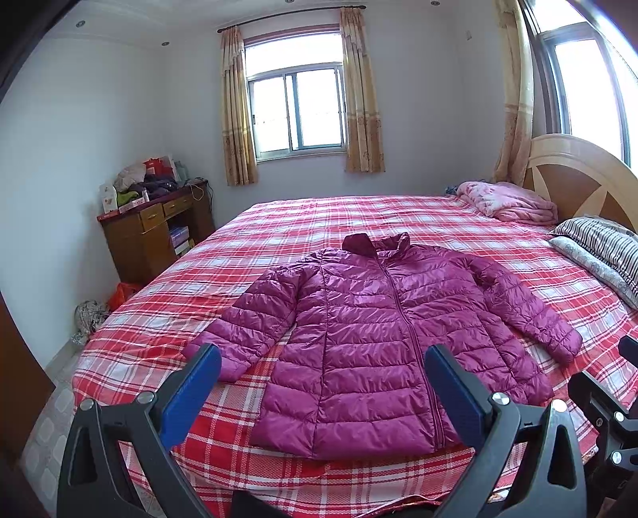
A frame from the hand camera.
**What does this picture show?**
It shows a bedroom where a quilted jacket is laid flat on a plaid-covered bed, with a wooden desk and curtained windows behind it and gripper jaws at the bottom edge.

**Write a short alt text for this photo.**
A purple puffer jacket lies spread out on a bed with a red and white plaid cover, with robot grippers in the foreground.

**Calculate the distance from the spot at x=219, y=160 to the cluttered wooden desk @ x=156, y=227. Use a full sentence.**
Taking depth into account, the spot at x=219, y=160 and the cluttered wooden desk @ x=156, y=227 are 1.02 metres apart.

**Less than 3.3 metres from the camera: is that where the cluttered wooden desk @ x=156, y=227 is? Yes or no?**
Yes

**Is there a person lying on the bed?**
No, nobody is on it.

